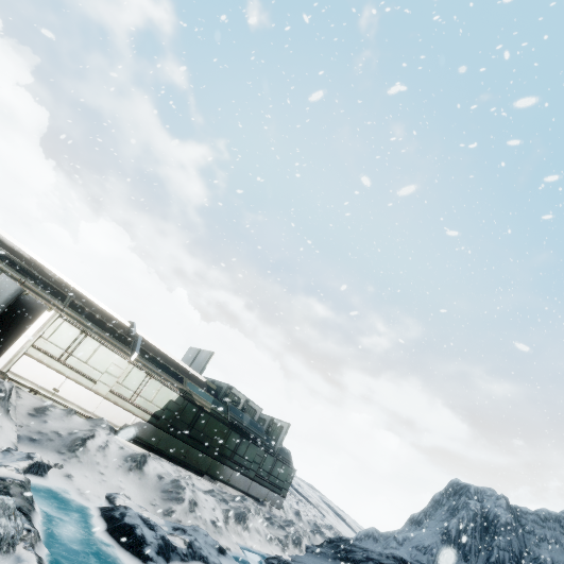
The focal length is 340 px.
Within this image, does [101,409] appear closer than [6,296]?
No

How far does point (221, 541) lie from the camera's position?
1142cm

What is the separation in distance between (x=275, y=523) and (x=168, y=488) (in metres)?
8.62

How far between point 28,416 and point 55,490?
12.8 ft

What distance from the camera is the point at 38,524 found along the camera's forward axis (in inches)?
246

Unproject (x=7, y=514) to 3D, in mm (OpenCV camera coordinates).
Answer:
(-3949, 3374, 5009)

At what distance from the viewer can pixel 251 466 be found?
67.7 ft

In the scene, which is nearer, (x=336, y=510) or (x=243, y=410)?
(x=243, y=410)

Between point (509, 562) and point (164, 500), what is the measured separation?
99.0ft

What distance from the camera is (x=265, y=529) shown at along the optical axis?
16.1 m

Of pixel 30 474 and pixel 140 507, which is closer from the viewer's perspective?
pixel 30 474

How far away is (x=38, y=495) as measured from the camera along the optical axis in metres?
7.88

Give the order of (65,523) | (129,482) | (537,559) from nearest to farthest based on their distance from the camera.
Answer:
(65,523) → (129,482) → (537,559)

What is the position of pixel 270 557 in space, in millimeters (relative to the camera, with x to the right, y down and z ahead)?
(-434, 10754, 13213)

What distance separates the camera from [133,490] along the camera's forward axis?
10779 millimetres

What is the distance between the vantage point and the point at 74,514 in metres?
7.95

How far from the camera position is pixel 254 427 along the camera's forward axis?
20.8 m

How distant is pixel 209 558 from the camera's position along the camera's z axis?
8.95m

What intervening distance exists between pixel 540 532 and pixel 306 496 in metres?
24.1

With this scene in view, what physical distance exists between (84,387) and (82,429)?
3.24 m

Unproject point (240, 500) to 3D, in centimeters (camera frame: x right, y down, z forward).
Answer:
(-189, 1015, 1572)

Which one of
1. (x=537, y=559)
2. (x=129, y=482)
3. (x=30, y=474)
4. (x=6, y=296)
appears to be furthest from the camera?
(x=537, y=559)

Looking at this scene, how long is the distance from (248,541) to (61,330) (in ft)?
37.4
